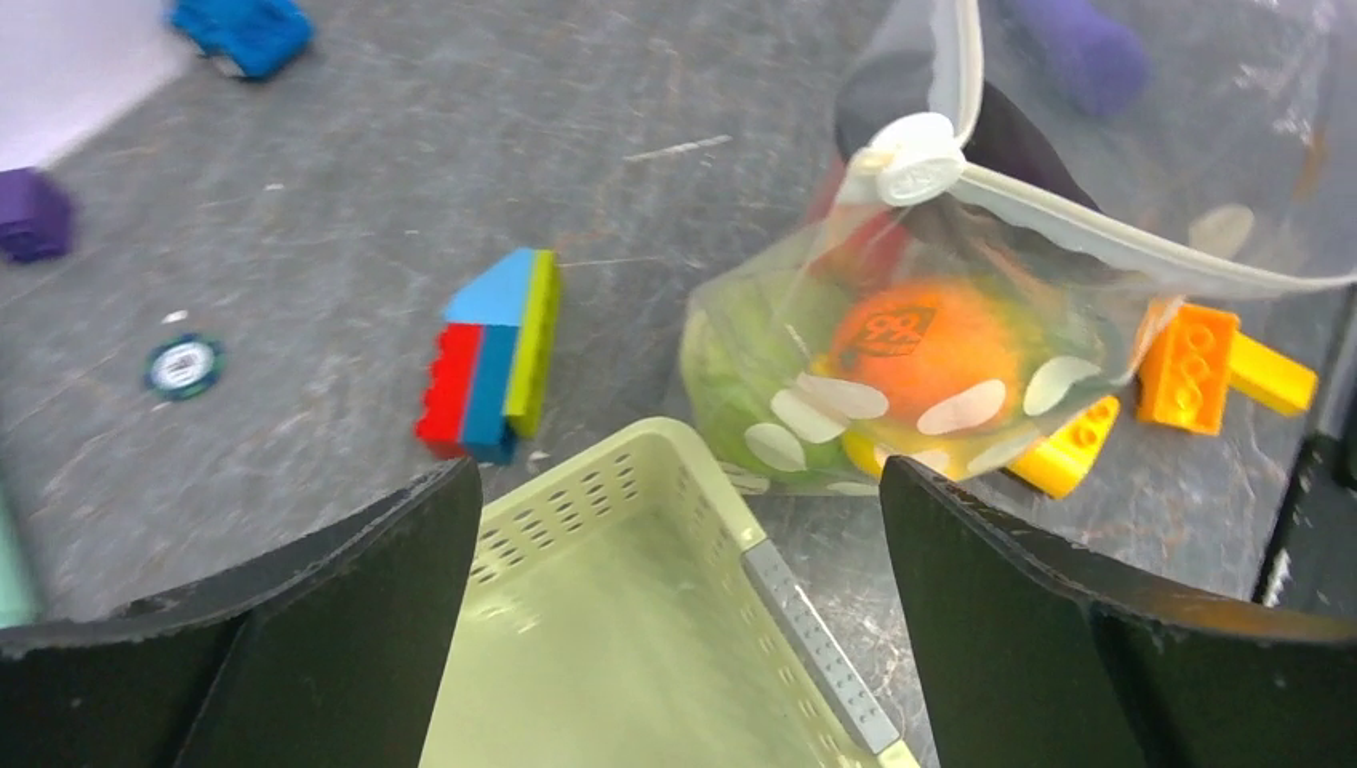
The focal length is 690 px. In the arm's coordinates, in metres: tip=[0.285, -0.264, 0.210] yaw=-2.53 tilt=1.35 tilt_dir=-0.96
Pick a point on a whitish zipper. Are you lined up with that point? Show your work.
Whitish zipper: at (1120, 239)
Spot straight below the gripper: (689, 612)
Error right in the picture ≈ 0.096 m
Error up in the picture ≈ 0.043 m
Picture right, in the arm's axes = (cos(yaw), sin(yaw)) = (cos(-2.53), sin(-2.53)) = (-0.819, -0.574)
Picture up, in the arm's axes = (-sin(yaw), cos(yaw)) = (0.574, -0.819)
Move = error right · picture right + error up · picture up = 0.096 · (-0.819, -0.574) + 0.043 · (0.574, -0.819) = (-0.054, -0.090) m
New position = tip + move = (0.285, -0.264) + (-0.054, -0.090) = (0.231, -0.354) m
Distance to move = √((-0.054)² + (-0.090)²) = 0.105 m
Lined up (within 0.02 m)? 0.105 ≥ 0.02, so no
